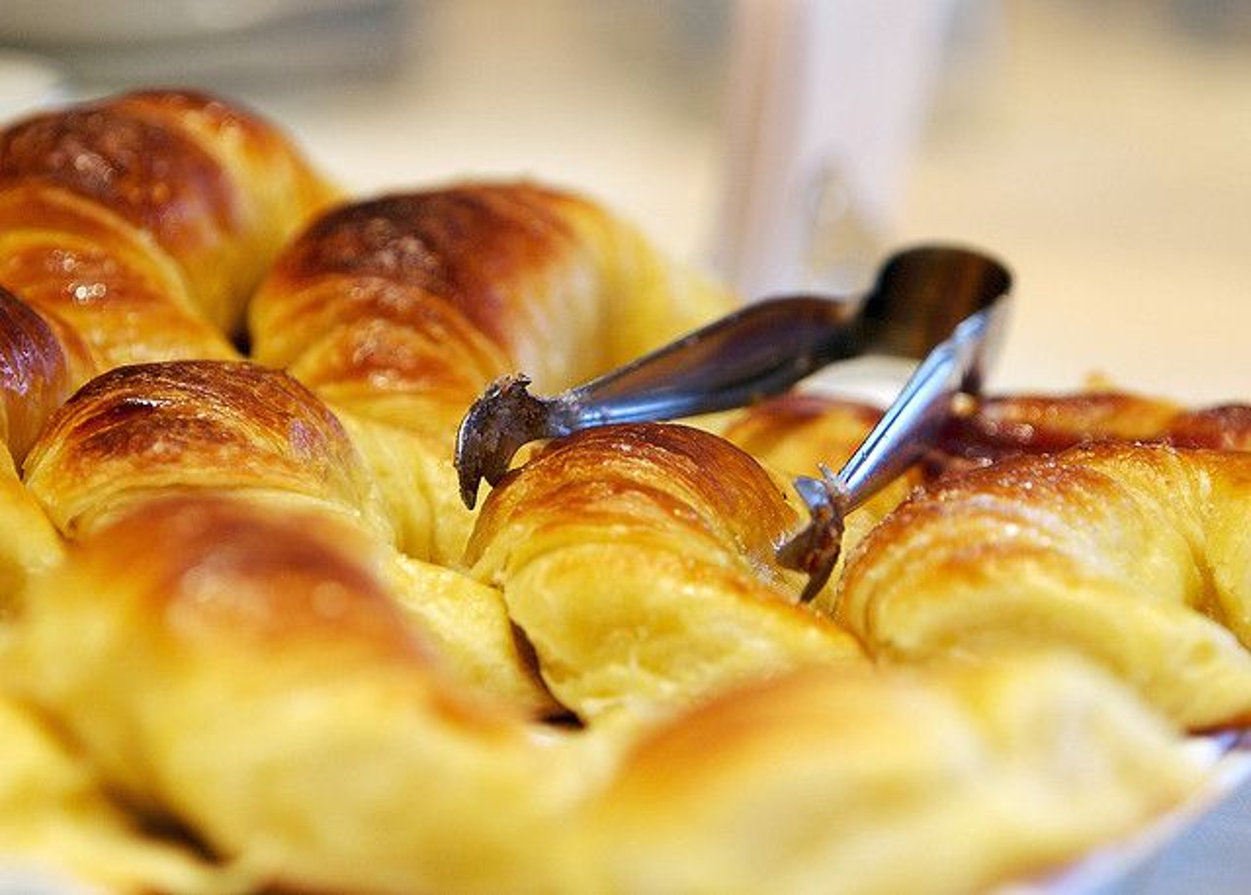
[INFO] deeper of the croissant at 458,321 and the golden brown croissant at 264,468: the croissant
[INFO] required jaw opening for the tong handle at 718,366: 20 mm
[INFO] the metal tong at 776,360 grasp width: 71 mm
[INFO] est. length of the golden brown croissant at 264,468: 114 mm
